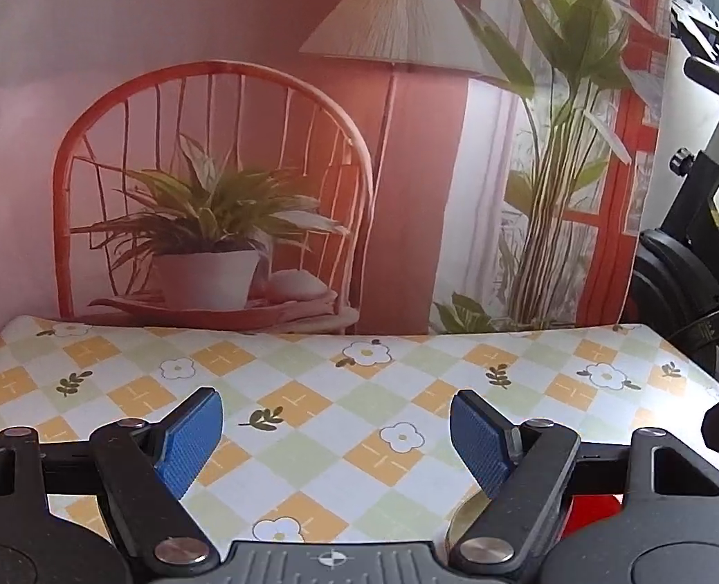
From where this photo was taken, how far away is the printed backdrop near 219,154? (Unit: millimeters) Answer: 590
Please tell me the depth of the surface at 344,446 as seen from the camera. (Unit: millimeters) Answer: 481
Does the surface at 351,470 lie beyond 300 mm of the camera? Answer: Yes
